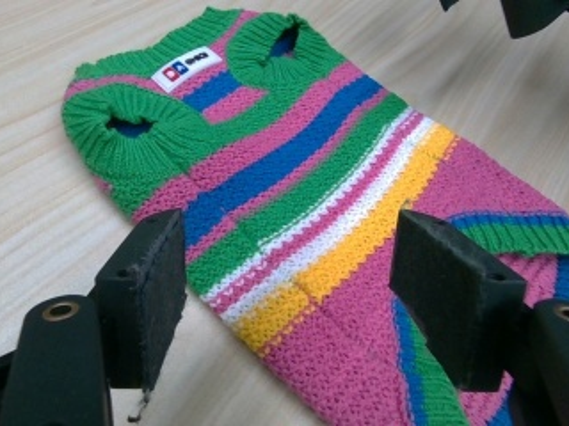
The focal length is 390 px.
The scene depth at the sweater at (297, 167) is 19.0 cm.
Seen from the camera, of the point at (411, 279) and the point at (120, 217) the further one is the point at (120, 217).
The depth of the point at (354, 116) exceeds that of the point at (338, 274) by 4.6 cm.
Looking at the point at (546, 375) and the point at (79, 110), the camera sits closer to the point at (546, 375).
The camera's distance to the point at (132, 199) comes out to 16.0 cm.
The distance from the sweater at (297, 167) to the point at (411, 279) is 10.5 cm.
